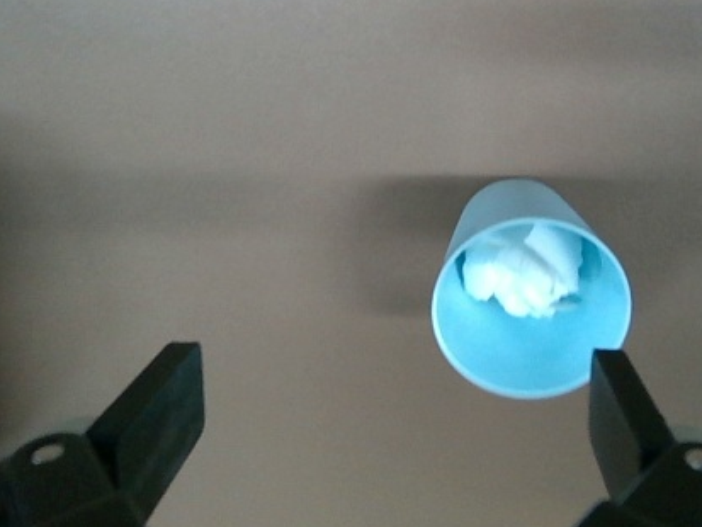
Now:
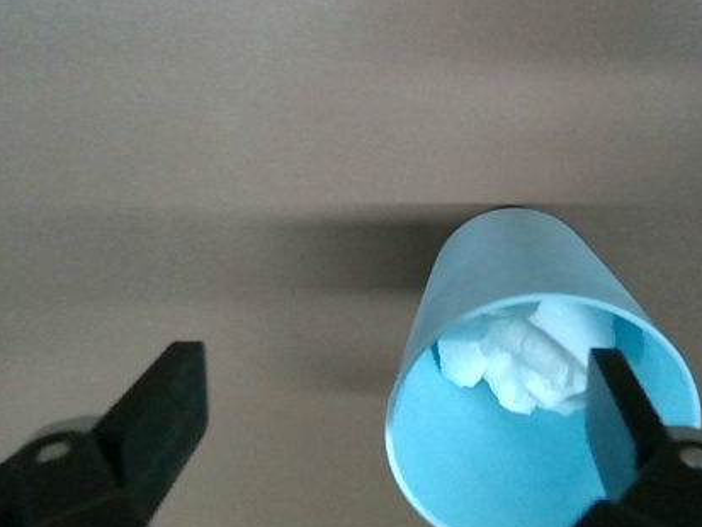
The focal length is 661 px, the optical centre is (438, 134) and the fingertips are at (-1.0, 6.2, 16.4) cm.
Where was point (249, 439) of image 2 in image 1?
[319, 350]
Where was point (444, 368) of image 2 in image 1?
[467, 286]
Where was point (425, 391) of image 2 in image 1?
[454, 304]
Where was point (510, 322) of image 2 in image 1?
[512, 249]
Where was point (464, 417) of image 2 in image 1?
[482, 319]
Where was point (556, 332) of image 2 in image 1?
[543, 252]
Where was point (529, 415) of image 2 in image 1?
[525, 319]
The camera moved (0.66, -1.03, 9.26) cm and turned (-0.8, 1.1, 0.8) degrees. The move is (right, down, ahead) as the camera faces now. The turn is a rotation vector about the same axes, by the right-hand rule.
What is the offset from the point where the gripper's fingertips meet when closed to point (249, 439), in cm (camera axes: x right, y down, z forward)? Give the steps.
Match in image 1: (319, 350)
Lens distortion: small
Without the rotation = (319, 350) rotated by (0.8, -1.1, -0.8) degrees = (309, 342)
Shift in y = 342 − 439 = -97 px
Pixels from centre = 342 − 134 = 208 px
Depth = (focal length × move down − pixels from centre × move ahead) / shift = (661 × (-1.03) − 208 × 9.26) / (-97) = (-680.83 − 1926.08) / (-97) = -2606.91 / (-97) = 26.9 cm
Right of the camera = (x − centre x) × depth / focal length = (249 − 438) × 26.9 / 661 = -7.7 cm
Down from the camera = (y − centre y) × depth / focal length = (439 − 134) × 26.9 / 661 = 12.4 cm
From the fingertips = (right, down, depth) − fingertips = (-7.7, 12.4, 26.9) − (-1.0, 6.2, 16.4) = (-6.7, 6.2, 10.5) cm
Between the fingers? no
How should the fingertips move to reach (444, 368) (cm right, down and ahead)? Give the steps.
Match in image 1: (467, 286)
Lens distortion: small
Without the rotation = (467, 286) rotated by (0.8, -1.1, -0.8) degrees = (456, 276)
Shift in y = 276 − 368 = -92 px
Pixels from centre = 276 − 134 = 142 px
Depth = (focal length × move down − pixels from centre × move ahead) / shift = (661 × (-1.03) − 142 × 9.26) / (-92) = (-680.83 − 1314.92) / (-92) = -1995.75 / (-92) = 21.7 cm
Right of the camera = (x − centre x) × depth / focal length = (444 − 438) × 21.7 / 661 = 0.2 cm
Down from the camera = (y − centre y) × depth / focal length = (368 − 134) × 21.7 / 661 = 7.7 cm
From the fingertips = (right, down, depth) − fingertips = (0.2, 7.7, 21.7) − (-1.0, 6.2, 16.4) = (1.2, 1.5, 5.3) cm
Between the fingers? no
